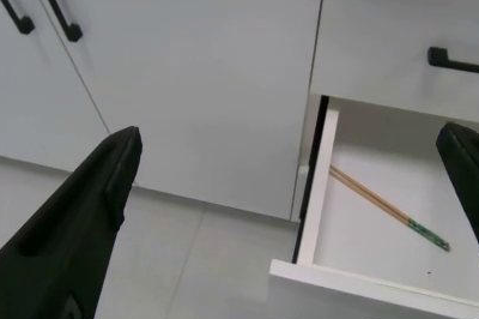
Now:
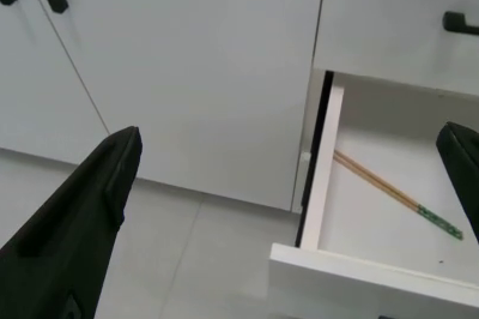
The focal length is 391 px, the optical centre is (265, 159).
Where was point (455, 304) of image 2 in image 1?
[436, 315]
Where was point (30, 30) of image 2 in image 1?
[45, 54]
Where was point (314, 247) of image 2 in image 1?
[310, 262]
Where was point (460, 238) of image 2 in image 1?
[447, 249]
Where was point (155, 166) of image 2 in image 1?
[158, 174]
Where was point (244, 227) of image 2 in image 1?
[245, 235]
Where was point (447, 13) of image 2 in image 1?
[431, 49]
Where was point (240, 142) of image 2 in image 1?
[241, 157]
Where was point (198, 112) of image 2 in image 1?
[202, 130]
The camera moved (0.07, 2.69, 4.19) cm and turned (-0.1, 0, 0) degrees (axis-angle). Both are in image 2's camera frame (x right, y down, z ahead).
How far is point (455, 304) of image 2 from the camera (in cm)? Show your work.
Match in image 1: (436, 315)
Lens distortion: small
With the camera's turn undone = (436, 315) rotated by (0.1, 0, 0) degrees = (436, 314)
Shift in x = 436 - 455 = -19 px
Pixels from centre = 436 - 265 = 171 px
Depth = (focal length * move right - pixels from centre * move ahead) / shift = (391 * 0.07 - 171 * 4.19) / (-19) = (27.37 - 716.49) / (-19) = -689.12 / (-19) = 36.3 cm
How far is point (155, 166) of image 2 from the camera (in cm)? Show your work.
Match in image 1: (158, 174)
Lens distortion: small
With the camera's turn undone = (158, 174) rotated by (0.1, 0, 0) degrees = (158, 173)
Shift in y = 173 - 166 = 7 px, too small to triangulate
Depth by eye ≈ 85.4 cm
